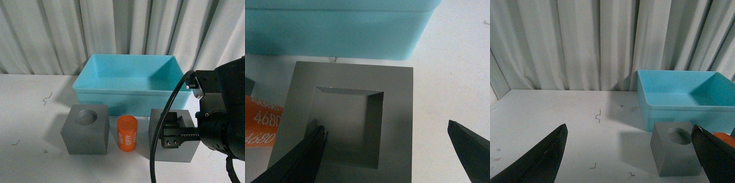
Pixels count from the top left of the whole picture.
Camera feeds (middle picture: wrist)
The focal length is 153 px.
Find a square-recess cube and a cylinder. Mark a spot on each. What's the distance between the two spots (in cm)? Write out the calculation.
Square-recess cube: at (398, 115), depth ≈ 9.9 cm
Cylinder: at (262, 126), depth ≈ 13.0 cm
Gap in the image plane ≈ 11.2 cm
Depth gap = 13.0 - 9.9 = 3.1 cm
Distance = sqrt(gap in the image plane^2 + depth gap^2) = sqrt(11.2^2 + 3.1^2) = 11.6 cm
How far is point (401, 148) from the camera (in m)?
0.092
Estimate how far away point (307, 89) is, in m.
0.110
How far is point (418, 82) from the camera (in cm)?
19.1
